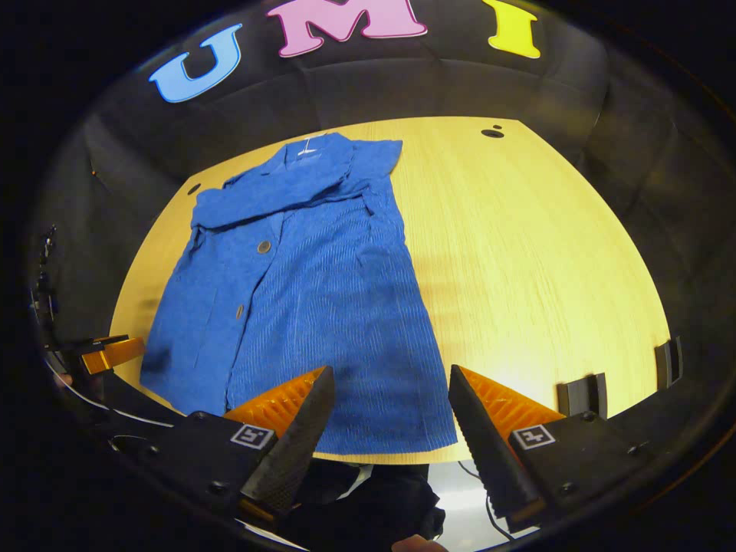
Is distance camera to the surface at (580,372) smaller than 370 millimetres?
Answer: yes
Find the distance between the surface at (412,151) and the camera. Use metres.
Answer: 0.426 metres
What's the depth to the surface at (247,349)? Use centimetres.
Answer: 22.4 centimetres
